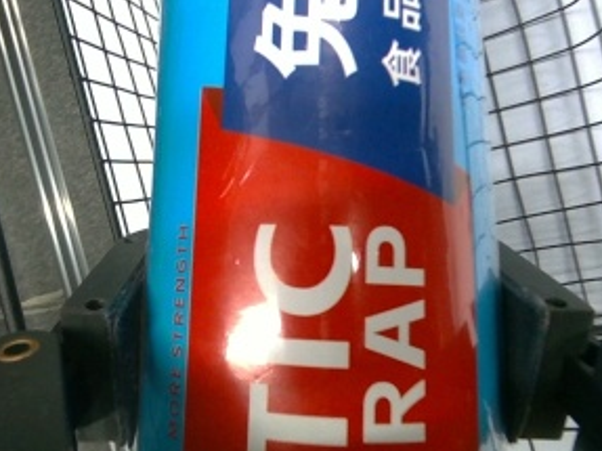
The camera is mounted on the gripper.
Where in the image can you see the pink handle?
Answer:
no pink handle in this image
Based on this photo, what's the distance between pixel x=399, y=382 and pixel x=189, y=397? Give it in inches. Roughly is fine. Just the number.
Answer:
1
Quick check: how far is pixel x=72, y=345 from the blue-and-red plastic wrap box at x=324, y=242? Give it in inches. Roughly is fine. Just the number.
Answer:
2
